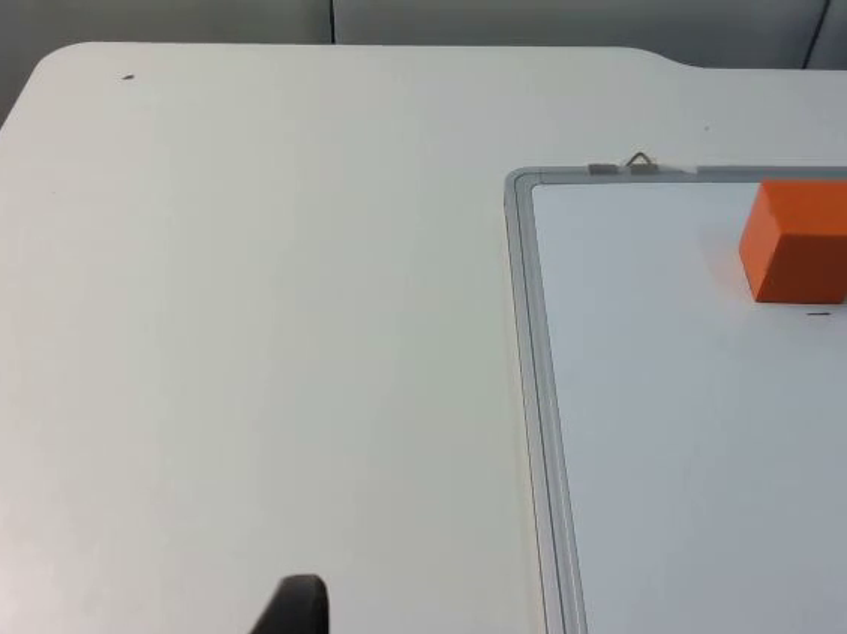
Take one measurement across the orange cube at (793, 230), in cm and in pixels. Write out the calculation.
Actual size ≈ 6.8 cm
Edges: (793, 180), (793, 302)
Size in pixels = 302 - 180 = 122 px
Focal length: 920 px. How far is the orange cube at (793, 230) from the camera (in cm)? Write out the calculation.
Distance from the camera = focal length × actual size / size in pixels = 920 × 6.8 / 122 = 51.3 cm
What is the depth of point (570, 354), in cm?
51.2
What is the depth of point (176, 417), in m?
0.492
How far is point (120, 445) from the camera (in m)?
0.478
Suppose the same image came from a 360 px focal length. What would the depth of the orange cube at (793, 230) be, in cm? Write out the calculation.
Distance from the camera = focal length × actual size / size in pixels = 360 × 6.8 / 122 = 20.1 cm
